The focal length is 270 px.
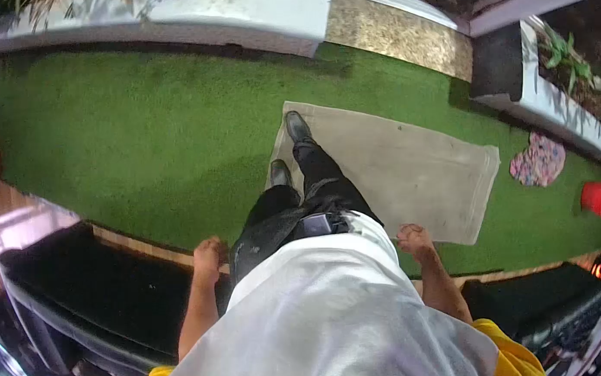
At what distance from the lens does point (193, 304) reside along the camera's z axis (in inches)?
18.53

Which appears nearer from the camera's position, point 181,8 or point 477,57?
point 181,8

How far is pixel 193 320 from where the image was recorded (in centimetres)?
43.4

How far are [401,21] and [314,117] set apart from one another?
72.4 centimetres

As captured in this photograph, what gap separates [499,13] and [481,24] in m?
0.154

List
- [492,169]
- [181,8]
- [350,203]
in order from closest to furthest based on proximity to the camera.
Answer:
[350,203] < [181,8] < [492,169]

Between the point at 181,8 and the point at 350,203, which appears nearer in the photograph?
the point at 350,203

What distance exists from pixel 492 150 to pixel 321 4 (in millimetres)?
1396

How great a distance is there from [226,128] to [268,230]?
2.858 feet

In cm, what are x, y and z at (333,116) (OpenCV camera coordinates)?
(16.7, -35.4, 129.8)

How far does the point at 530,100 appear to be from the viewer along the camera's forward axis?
2.829ft

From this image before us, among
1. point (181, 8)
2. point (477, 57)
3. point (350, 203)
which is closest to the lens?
point (350, 203)

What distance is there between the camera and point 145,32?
2.884 feet

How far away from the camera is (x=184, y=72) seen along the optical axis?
1.177m

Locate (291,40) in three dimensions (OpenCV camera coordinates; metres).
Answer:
(-0.036, -0.611, 0.996)

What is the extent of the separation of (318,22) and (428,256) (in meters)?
0.765

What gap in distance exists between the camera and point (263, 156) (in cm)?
131.0

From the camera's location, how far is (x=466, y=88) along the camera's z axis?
50.74 inches

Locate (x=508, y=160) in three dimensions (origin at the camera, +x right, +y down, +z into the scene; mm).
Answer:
(1433, -130, 1419)

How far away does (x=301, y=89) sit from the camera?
1.232 meters

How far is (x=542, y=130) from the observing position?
1.325 metres

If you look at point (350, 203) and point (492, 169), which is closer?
point (350, 203)

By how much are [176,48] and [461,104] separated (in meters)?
1.627
